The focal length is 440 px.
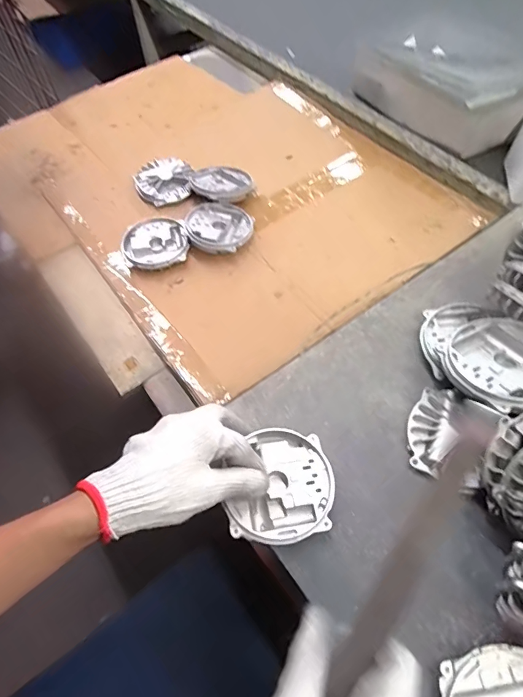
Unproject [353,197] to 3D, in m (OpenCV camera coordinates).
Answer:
(0.166, -0.272, 0.794)

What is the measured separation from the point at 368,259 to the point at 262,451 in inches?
15.85

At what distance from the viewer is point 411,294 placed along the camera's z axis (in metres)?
0.57

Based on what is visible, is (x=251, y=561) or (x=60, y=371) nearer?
(x=251, y=561)

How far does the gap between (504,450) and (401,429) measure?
0.10m

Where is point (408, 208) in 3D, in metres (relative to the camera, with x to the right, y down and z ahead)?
(0.256, -0.243, 0.771)

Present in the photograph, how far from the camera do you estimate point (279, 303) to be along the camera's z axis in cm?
65.9

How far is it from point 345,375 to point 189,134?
2.300ft

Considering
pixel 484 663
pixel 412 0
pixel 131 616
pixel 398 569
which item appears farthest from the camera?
pixel 412 0

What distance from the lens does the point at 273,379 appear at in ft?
1.68

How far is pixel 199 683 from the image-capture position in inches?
17.61

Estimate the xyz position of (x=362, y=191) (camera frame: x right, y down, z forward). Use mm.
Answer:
(183, -283, 800)

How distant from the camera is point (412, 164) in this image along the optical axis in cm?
82.2

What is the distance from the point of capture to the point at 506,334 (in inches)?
17.85

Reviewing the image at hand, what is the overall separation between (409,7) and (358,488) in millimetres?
1853

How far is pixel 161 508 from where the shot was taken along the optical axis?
0.33 metres

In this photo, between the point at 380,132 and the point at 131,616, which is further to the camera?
the point at 380,132

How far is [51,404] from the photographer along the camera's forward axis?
1.25m

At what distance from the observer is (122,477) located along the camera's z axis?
13.25 inches

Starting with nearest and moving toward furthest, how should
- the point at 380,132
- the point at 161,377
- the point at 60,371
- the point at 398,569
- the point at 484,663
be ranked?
the point at 398,569
the point at 484,663
the point at 161,377
the point at 380,132
the point at 60,371

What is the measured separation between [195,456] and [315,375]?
0.20 metres

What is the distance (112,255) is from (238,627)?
57.6cm

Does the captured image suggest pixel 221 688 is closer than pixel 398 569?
No
